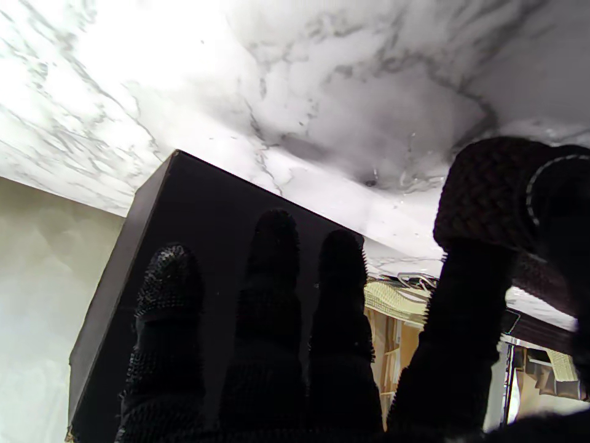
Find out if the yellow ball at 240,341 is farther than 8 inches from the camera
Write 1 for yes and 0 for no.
yellow ball not visible
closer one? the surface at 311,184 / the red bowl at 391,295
red bowl not found
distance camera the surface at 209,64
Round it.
approx. 4 inches
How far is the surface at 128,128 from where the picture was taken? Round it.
approx. 7 inches
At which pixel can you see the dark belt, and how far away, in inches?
480,191, 3 inches
